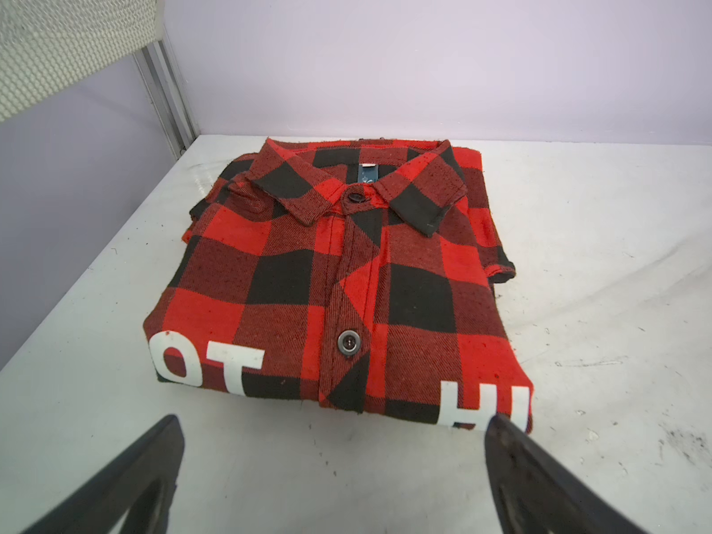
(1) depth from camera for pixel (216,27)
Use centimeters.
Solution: 33.0 cm.
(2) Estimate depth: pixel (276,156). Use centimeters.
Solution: 23.4 cm.
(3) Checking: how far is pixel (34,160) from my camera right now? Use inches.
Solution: 9.0 in.
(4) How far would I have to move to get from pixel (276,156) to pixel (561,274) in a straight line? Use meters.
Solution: 0.235 m.
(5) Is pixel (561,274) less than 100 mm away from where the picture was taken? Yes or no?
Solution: No.
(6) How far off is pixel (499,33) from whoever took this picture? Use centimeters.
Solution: 32.2 cm.
